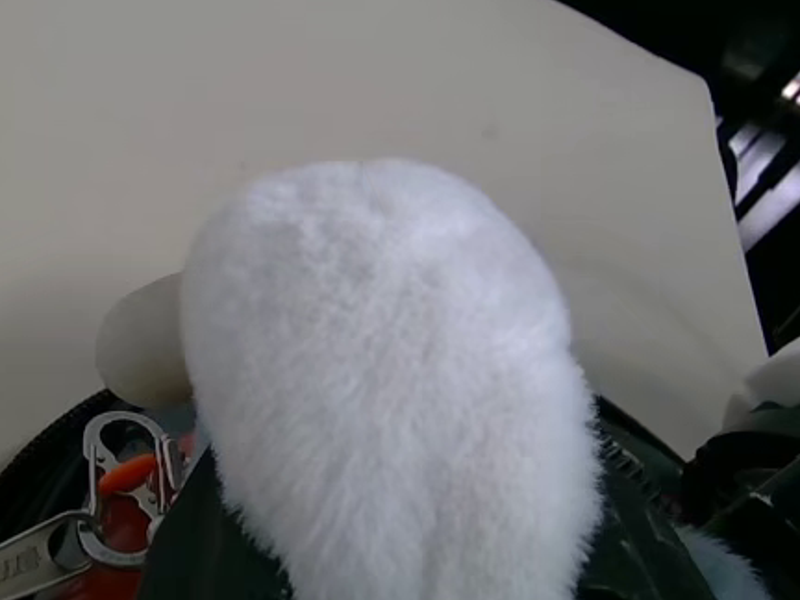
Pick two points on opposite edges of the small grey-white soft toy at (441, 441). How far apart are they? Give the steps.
Real span ~ 3.5 cm
Endpoints: (229, 504), (590, 398)
Span in the image = sqrt((590 - 229)**2 + (504 - 398)**2) = 376 px
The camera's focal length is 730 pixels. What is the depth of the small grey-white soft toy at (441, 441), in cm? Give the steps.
Depth = focal length * real span / span in the image = 730 * 3.5 / 376 = 6.8 cm
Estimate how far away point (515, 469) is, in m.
0.06
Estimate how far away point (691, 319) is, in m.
0.28
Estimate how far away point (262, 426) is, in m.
0.06
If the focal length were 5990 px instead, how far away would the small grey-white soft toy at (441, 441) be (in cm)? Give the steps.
Depth = focal length * real span / span in the image = 5990 * 3.5 / 376 = 55.8 cm
